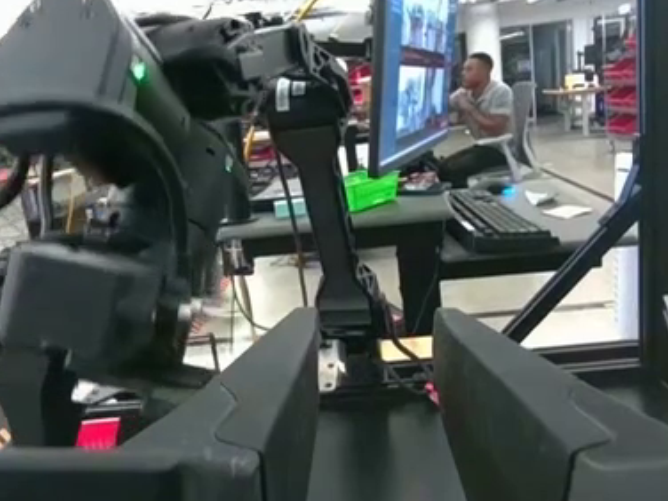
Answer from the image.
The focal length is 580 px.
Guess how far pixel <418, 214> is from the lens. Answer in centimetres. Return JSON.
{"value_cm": 106.3}

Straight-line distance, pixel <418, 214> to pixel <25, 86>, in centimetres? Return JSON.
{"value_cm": 88.9}

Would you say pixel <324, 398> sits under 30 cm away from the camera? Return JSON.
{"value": false}

